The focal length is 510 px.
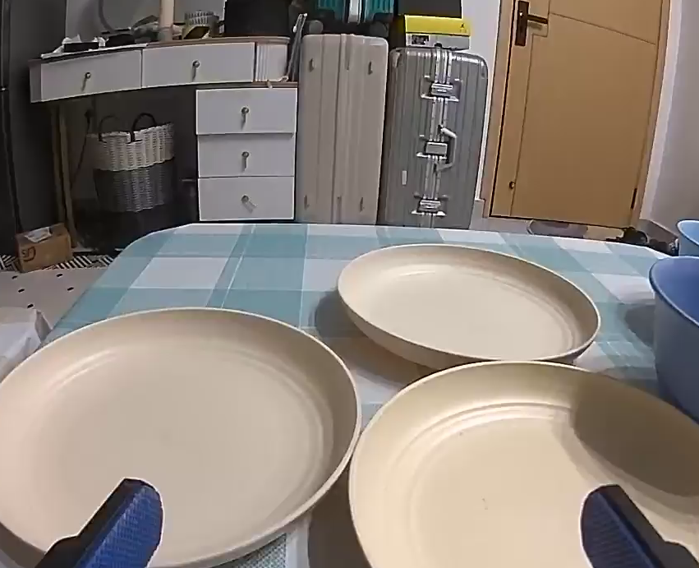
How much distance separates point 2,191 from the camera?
74.90 inches

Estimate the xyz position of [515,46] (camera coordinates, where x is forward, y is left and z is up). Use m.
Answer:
(2.630, -0.956, 1.430)

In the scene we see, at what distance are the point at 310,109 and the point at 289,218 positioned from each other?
0.50 m

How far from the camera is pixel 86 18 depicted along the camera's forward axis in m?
2.12

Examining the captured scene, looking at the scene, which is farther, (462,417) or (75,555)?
(462,417)

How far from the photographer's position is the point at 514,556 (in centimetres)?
19.7

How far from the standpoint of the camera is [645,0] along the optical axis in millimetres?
2483

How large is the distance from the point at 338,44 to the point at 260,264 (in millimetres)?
1773

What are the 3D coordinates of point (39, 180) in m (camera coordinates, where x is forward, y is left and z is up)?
(2.102, 1.519, 0.545)

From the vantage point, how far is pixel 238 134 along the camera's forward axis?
211.2 cm

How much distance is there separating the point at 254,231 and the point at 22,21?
214.1 centimetres

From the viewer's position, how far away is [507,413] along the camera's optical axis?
0.949 ft

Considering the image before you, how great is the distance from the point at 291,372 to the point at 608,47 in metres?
3.24

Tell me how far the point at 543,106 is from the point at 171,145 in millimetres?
2128

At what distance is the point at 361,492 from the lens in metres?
0.21

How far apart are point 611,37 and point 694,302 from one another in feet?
10.14

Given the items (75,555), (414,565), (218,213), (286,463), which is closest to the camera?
(75,555)

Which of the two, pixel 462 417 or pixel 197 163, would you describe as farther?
pixel 197 163

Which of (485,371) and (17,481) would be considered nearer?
(17,481)

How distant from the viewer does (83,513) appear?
20.4cm

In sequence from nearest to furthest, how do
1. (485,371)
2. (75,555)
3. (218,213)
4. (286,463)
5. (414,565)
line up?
(75,555)
(414,565)
(286,463)
(485,371)
(218,213)

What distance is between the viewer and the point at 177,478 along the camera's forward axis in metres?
0.23

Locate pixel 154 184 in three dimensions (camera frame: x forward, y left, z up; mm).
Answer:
(2195, 909, 478)
